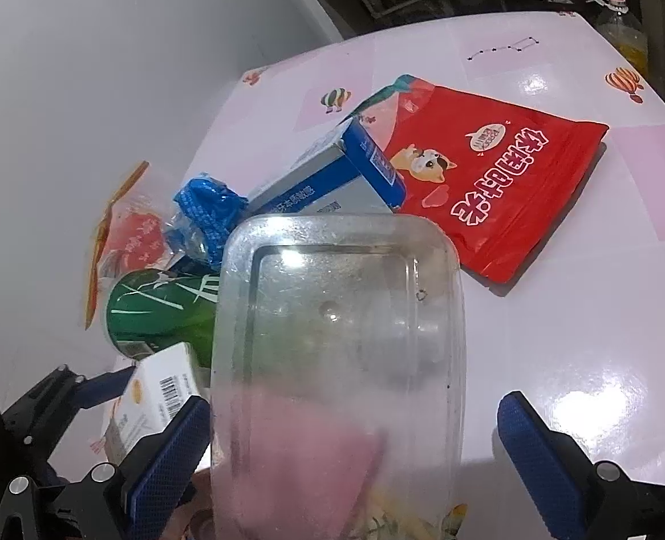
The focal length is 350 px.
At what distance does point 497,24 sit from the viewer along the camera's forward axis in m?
0.303

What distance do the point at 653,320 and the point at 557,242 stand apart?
0.229 feet

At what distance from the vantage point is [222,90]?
0.610 meters

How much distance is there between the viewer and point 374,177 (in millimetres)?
155

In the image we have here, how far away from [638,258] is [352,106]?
11.71 inches

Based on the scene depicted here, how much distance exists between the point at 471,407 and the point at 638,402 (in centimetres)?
8.5

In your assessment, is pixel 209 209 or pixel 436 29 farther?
pixel 436 29

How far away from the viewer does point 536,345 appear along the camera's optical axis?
0.146 meters

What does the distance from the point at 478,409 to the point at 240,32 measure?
0.850 meters

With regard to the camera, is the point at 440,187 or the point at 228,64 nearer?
the point at 440,187

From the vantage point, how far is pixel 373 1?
1162mm

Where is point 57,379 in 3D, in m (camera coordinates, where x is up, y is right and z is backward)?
(-0.070, -0.194, -0.181)

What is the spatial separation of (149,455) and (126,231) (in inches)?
8.48

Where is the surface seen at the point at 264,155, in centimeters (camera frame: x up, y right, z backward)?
(12.8, -7.6, -37.5)

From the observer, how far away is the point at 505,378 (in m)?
0.147

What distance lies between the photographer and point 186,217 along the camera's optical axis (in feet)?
0.558

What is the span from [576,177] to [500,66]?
17.3cm

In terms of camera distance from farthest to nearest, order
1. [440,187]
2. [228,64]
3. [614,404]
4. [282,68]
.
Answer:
1. [228,64]
2. [282,68]
3. [440,187]
4. [614,404]

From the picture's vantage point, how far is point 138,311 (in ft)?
0.659

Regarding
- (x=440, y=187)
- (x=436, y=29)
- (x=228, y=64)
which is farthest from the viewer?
(x=228, y=64)

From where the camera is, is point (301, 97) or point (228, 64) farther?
point (228, 64)

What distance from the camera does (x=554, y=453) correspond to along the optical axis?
6.8 cm

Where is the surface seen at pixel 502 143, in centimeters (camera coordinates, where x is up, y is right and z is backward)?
(9.1, 11.6, -21.3)
